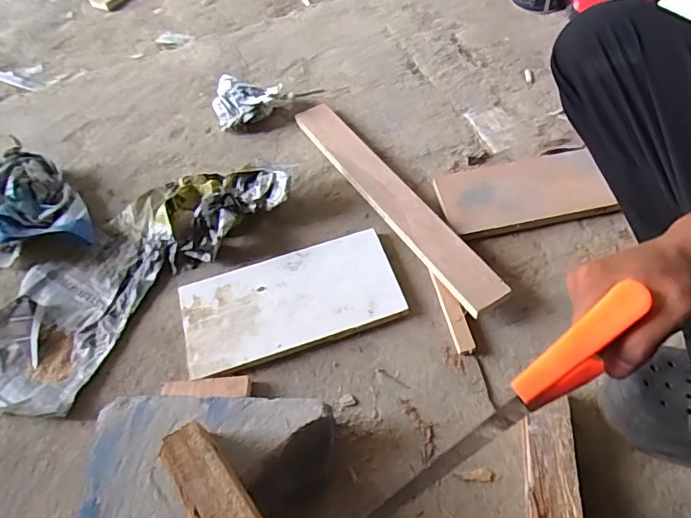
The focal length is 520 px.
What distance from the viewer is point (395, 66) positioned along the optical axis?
94.2cm

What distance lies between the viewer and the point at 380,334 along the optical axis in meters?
0.640

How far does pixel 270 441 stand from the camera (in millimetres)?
512

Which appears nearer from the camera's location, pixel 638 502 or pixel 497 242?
pixel 638 502

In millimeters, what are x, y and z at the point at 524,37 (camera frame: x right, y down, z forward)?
(346, -428, 968)

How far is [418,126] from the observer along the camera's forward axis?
843mm

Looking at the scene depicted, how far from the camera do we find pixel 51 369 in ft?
2.151

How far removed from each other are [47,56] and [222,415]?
911 mm

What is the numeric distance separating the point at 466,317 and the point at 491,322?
0.038 meters

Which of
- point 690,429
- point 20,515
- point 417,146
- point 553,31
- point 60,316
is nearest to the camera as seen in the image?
point 690,429

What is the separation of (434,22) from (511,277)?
605 mm

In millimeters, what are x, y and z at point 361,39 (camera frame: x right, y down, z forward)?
(33, -428, 1001)

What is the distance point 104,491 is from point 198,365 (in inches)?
6.40

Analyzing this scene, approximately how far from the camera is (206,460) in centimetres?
46.5

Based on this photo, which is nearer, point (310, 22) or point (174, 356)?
point (174, 356)

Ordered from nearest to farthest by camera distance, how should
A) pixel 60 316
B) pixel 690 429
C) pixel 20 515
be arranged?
pixel 690 429
pixel 20 515
pixel 60 316

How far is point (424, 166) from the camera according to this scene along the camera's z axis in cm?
79.6

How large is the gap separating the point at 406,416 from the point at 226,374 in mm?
216

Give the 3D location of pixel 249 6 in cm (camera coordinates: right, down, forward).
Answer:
(-20.4, -54.5, 113.0)

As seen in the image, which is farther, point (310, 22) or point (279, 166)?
point (310, 22)

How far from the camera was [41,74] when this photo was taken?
1.050 meters

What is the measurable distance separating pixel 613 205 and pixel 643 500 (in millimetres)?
386

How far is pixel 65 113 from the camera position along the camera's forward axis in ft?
3.003
